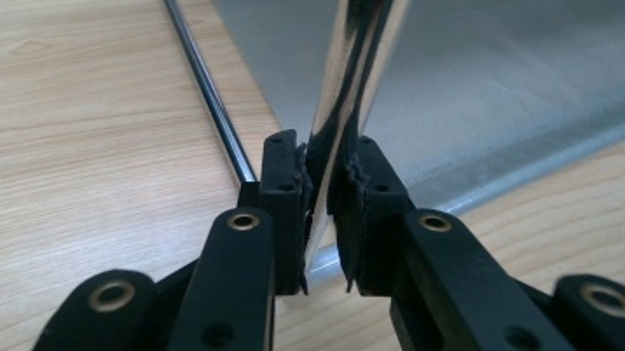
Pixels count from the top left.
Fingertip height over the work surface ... 0.06 m
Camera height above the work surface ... 0.16 m
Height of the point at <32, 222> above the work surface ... 0.00 m
